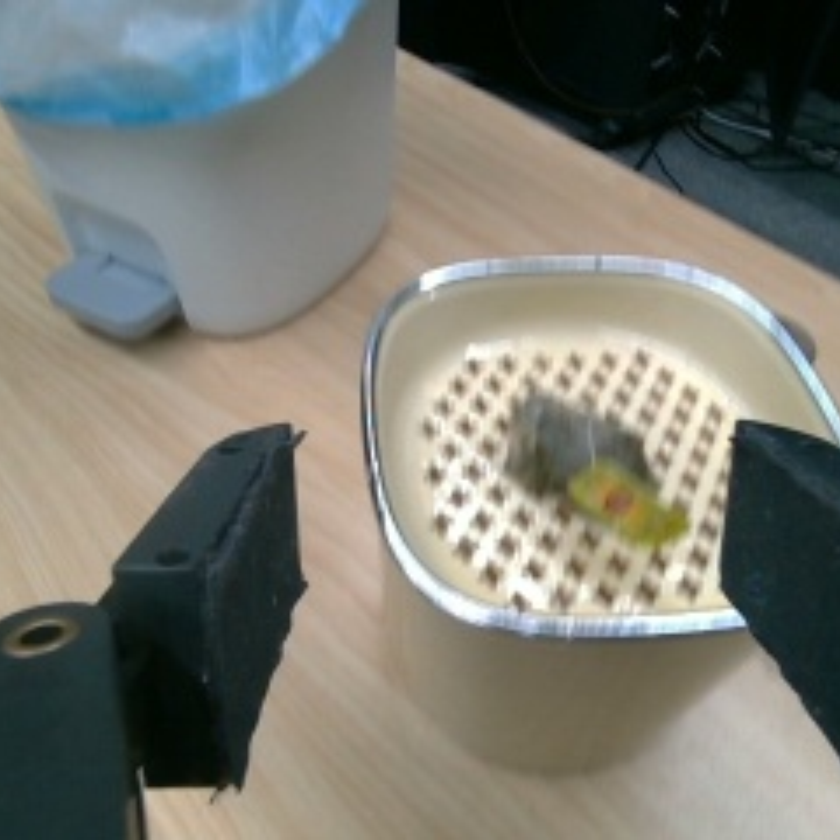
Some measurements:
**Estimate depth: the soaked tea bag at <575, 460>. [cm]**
23.9

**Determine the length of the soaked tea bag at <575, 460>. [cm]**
6.0

